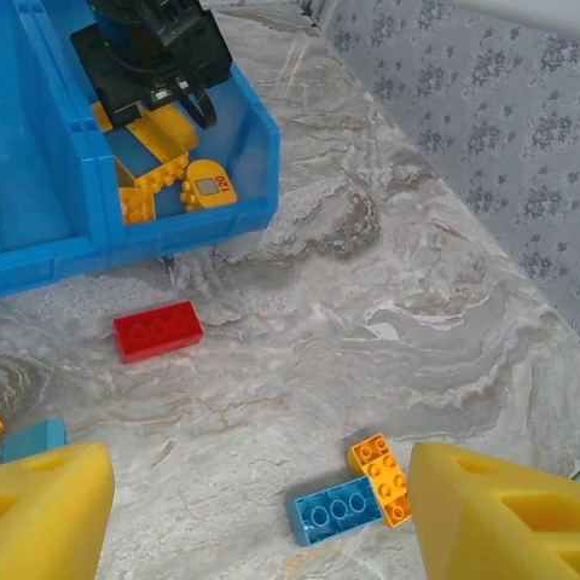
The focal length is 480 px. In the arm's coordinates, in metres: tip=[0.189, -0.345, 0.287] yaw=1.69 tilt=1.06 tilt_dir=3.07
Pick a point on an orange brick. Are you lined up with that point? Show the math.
Orange brick: pixel (381, 471)
Going straight down, the gripper lands at: (134, 561)
Offset right in the image ≈ 0.175 m
Offset up in the image ≈ 0.063 m
Image right, in the arm's axes = (cos(yaw), sin(yaw)) = (cos(1.69), sin(1.69)) = (-0.119, 0.993)
Image up, in the arm's axes = (-sin(yaw), cos(yaw)) = (-0.993, -0.119)
Move = offset right × image right + offset up × image up = 0.175 × (-0.119, 0.993) + 0.063 × (-0.993, -0.119) = (-0.083, 0.166) m
Goal = tip + move = (0.189, -0.345) + (-0.083, 0.166) = (0.106, -0.179) m
Length of the move = √((-0.083)² + 0.166²) = 0.186 m
Lined up (within 0.02 m)? 0.186 ≥ 0.02, so no
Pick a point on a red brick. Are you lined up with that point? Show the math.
Red brick: pixel (157, 330)
Going straight down, the gripper lands at: (134, 561)
Offset right in the image ≈ -0.006 m (measured in the arm's xy plane; from this camera angle, the point appears right of the landing spot)
Offset up in the image ≈ 0.156 m
Image right, in the arm's axes = (cos(yaw), sin(yaw)) = (cos(1.69), sin(1.69)) = (-0.119, 0.993)
Image up, in the arm's axes = (-sin(yaw), cos(yaw)) = (-0.993, -0.119)
Move = offset right × image right + offset up × image up = -0.006 × (-0.119, 0.993) + 0.156 × (-0.993, -0.119) = (-0.154, -0.025) m
Goal = tip + move = (0.189, -0.345) + (-0.154, -0.025) = (0.035, -0.370) m
Length of the move = √((-0.154)² + (-0.025)²) = 0.156 m
Lined up (within 0.02 m)? 0.156 ≥ 0.02, so no
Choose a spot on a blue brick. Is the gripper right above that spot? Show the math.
Blue brick: pixel (341, 510)
Going straight down, the gripper lands at: (134, 561)
Offset right in the image ≈ 0.141 m
Offset up in the image ≈ 0.034 m
Image right, in the arm's axes = (cos(yaw), sin(yaw)) = (cos(1.69), sin(1.69)) = (-0.119, 0.993)
Image up, in the arm's axes = (-sin(yaw), cos(yaw)) = (-0.993, -0.119)
Move = offset right × image right + offset up × image up = 0.141 × (-0.119, 0.993) + 0.034 × (-0.993, -0.119) = (-0.051, 0.136) m
Goal = tip + move = (0.189, -0.345) + (-0.051, 0.136) = (0.138, -0.209) m
Length of the move = √((-0.051)² + 0.136²) = 0.145 m
Lined up (within 0.02 m)? 0.145 ≥ 0.02, so no
